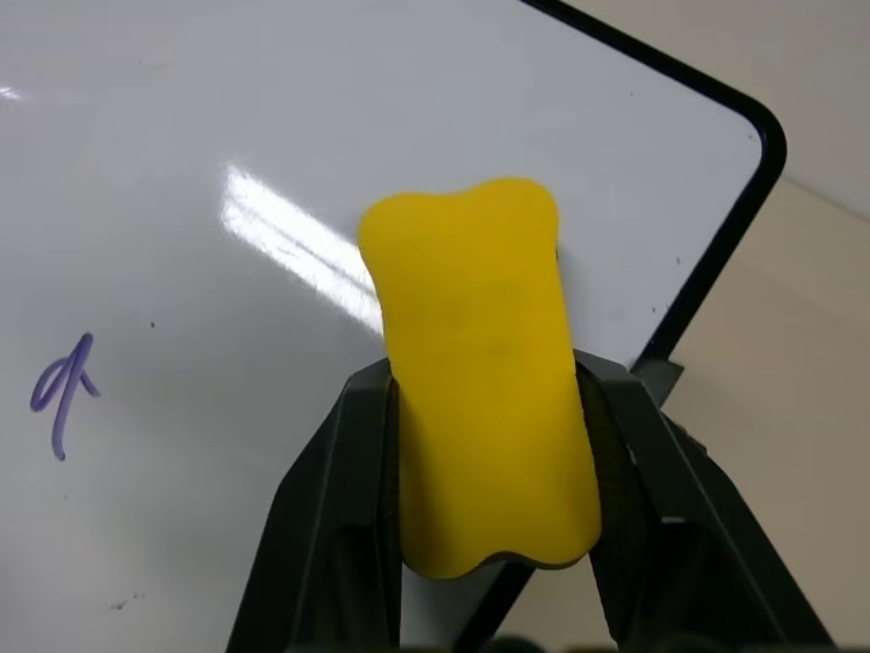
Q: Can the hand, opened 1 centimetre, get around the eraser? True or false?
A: False.
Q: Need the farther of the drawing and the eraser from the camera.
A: The drawing.
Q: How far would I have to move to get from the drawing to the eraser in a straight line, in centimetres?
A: 9.5 centimetres.
